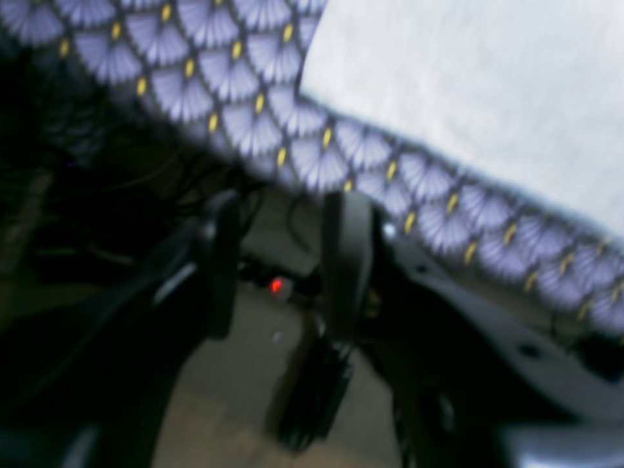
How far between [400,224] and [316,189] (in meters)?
0.05

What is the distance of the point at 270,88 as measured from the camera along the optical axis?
18.6 cm

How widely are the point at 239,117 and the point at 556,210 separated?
0.19 metres

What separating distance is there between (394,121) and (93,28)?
16.2 cm

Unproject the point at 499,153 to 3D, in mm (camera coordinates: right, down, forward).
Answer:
(107, -46, 211)

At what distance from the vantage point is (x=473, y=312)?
6.9 cm

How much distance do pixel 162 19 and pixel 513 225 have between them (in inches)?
8.78

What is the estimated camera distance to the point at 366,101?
19.6cm

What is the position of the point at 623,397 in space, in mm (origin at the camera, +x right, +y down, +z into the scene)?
(44, 23, 52)

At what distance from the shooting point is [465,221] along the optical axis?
0.684ft

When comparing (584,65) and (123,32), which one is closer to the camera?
(123,32)

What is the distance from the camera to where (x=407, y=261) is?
0.284 ft

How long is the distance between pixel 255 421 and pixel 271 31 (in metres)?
1.00

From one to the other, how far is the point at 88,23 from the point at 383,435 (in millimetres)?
1115

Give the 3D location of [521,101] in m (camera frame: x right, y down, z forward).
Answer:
(0.119, -0.075, 0.211)

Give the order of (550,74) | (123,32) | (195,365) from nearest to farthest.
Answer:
(123,32) < (550,74) < (195,365)

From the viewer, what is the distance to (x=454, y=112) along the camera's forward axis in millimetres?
205

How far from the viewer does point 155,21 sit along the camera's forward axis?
17.5 centimetres

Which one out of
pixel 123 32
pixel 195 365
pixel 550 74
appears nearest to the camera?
pixel 123 32

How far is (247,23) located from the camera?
7.21 inches

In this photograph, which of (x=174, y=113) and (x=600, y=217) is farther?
(x=600, y=217)

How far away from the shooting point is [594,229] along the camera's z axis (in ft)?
0.74

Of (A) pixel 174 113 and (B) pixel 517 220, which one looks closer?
(A) pixel 174 113
